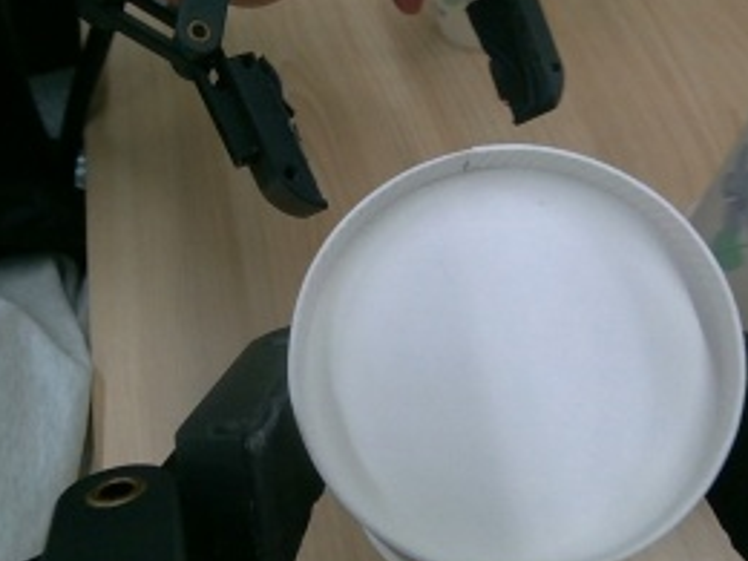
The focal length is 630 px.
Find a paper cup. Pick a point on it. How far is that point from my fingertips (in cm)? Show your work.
Where the fingertips would meet: pixel (502, 369), depth ≈ 11.2 cm
Paper cup: pixel (519, 369), depth ≈ 7.4 cm
Forward = object depth - fingertip depth = 7.4 - 11.2 = -3.8 cm
Right of the fingertips ≈ -0.1 cm
Down from the fingertips ≈ -0.2 cm
Straight-line distance = sqrt(forward^2 + right^2 + down^2) = sqrt((-3.8)^2 + (-0.1)^2 + (-0.2)^2) = 3.8 cm
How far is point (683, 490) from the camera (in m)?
0.070
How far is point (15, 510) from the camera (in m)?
0.243
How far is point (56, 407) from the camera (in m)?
0.272
